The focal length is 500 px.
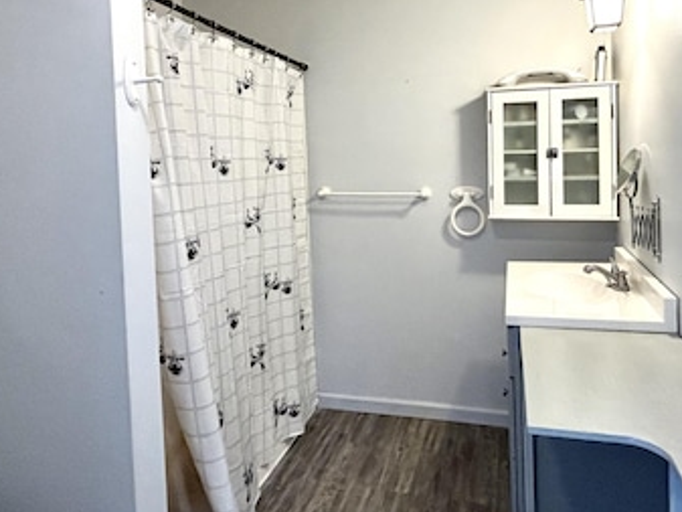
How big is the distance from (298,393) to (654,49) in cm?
221

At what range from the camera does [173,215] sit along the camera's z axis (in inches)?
60.3

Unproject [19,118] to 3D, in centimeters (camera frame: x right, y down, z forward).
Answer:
(-85, -38, 131)

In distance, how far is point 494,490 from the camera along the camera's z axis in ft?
7.49

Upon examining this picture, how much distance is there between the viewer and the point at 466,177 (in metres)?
2.60

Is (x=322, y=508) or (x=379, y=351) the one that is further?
(x=379, y=351)

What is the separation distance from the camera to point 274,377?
251 centimetres

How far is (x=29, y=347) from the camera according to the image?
144 centimetres

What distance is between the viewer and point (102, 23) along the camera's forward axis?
119 cm

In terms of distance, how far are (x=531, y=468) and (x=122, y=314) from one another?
1248 mm

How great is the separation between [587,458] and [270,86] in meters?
1.95

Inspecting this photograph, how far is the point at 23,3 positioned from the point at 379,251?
1992 mm

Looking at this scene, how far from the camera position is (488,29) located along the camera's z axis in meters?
2.41

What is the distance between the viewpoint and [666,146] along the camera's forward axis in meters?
1.51

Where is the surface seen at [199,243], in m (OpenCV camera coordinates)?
(-0.50, -0.06, 1.82)

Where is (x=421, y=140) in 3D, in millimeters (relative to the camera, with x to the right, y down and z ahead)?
(440, -642, 2626)

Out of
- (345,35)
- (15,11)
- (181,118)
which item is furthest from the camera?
(345,35)

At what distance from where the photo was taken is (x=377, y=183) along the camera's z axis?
2753 mm

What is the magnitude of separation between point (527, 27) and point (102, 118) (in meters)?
2.08

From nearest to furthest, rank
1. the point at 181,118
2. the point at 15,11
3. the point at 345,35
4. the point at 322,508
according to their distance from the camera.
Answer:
the point at 15,11 < the point at 181,118 < the point at 322,508 < the point at 345,35

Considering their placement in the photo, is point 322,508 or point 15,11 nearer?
point 15,11

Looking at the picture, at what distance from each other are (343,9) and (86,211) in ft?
6.35

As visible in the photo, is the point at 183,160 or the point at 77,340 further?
the point at 183,160
